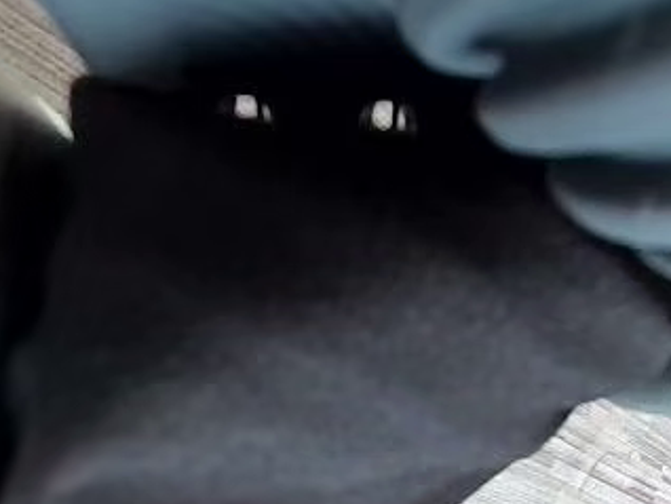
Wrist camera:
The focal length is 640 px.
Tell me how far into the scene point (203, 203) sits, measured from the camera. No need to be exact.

around 3in

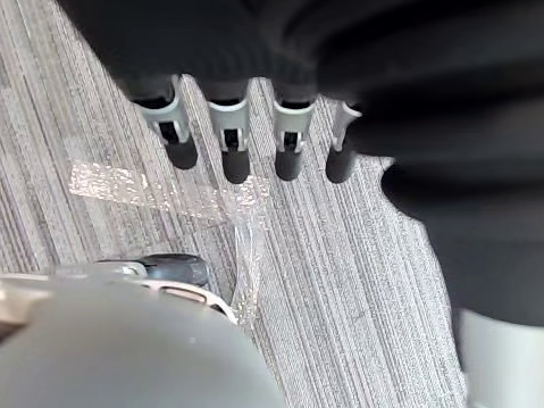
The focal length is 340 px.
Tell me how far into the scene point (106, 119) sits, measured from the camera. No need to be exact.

around 21in

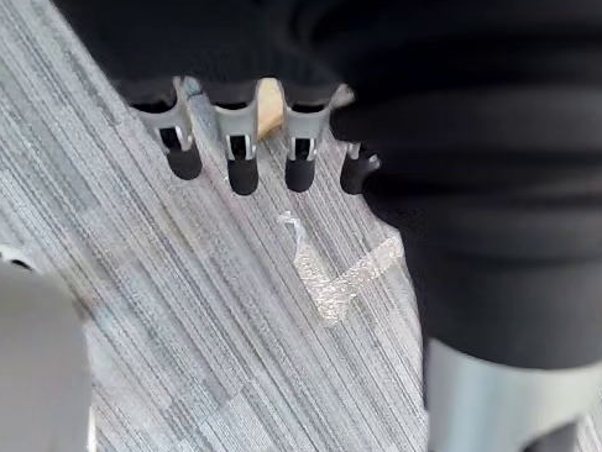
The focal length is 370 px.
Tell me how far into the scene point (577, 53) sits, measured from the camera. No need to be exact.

around 2in

